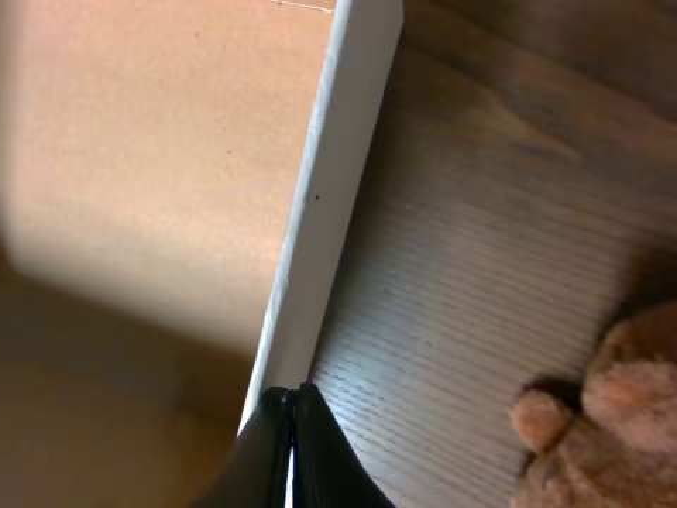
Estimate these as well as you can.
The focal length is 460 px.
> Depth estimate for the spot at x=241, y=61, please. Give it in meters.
0.171
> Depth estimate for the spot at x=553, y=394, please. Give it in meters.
0.183
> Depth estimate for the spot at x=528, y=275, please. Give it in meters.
0.174
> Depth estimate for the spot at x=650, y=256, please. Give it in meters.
0.165
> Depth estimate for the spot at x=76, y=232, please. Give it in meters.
0.200
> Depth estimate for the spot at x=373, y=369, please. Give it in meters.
0.192
